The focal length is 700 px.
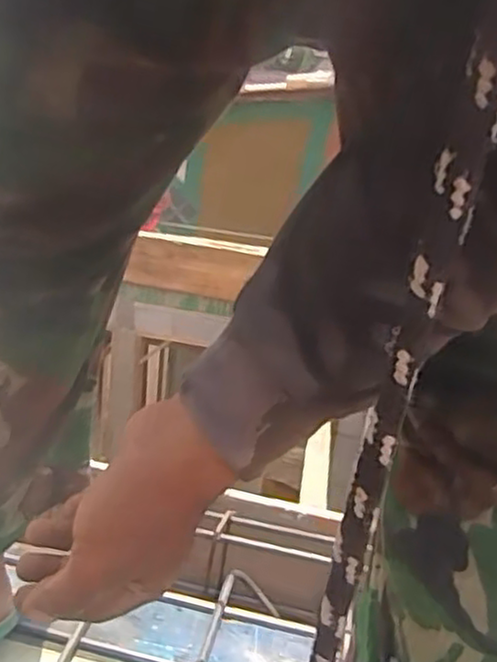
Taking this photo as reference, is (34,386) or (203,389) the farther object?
(34,386)

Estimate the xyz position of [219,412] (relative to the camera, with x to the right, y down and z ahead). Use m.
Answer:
(-0.014, 0.039, 0.329)

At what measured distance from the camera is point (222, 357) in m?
0.330

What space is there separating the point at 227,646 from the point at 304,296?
1.947 feet

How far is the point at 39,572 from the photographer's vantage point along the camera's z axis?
0.408m

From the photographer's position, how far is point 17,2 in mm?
446

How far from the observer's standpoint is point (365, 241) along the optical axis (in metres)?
0.304

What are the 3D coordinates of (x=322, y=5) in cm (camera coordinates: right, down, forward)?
(4.0, -18.4, 44.1)

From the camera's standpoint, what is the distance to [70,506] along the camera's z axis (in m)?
0.434

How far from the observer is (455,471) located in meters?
0.391

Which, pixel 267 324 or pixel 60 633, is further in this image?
pixel 60 633

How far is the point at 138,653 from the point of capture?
73.8cm

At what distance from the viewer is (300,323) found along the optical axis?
31.2cm

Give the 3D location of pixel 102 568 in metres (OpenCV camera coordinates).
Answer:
(-0.073, 0.120, 0.334)

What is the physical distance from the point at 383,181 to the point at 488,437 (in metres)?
0.144

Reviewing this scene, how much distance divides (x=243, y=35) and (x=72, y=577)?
34.0cm

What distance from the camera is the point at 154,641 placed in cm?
75.8

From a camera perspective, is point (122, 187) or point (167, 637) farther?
point (167, 637)

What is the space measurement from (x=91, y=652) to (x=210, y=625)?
0.144 metres

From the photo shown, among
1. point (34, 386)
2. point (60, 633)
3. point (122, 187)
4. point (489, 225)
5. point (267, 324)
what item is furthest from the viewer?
point (60, 633)

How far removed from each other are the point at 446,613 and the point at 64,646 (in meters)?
0.461

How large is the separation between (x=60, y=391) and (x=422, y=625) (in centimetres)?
35.5

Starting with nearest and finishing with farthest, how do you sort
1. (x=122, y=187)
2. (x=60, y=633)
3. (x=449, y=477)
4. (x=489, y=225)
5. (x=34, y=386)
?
(x=489, y=225)
(x=449, y=477)
(x=122, y=187)
(x=34, y=386)
(x=60, y=633)
